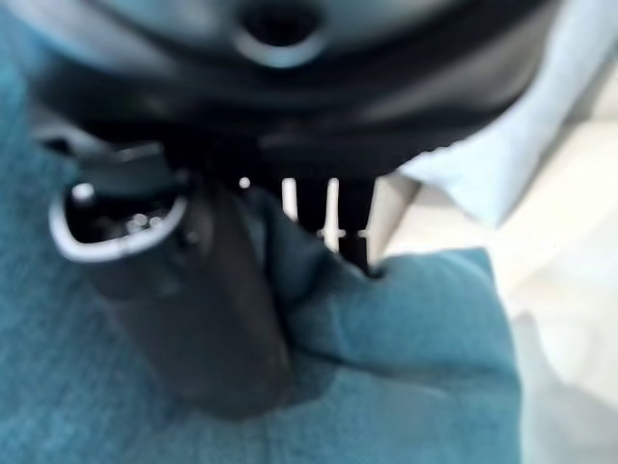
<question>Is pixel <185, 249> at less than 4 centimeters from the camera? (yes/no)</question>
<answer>no</answer>
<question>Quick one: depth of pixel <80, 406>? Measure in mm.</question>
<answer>80 millimeters</answer>
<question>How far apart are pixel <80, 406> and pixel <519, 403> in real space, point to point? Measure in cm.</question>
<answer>15.3 centimeters</answer>
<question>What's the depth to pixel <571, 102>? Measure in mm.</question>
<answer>336 millimeters</answer>
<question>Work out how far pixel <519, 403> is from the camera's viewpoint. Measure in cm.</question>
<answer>11.6 centimeters</answer>
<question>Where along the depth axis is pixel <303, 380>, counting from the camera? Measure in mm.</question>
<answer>97 millimeters</answer>
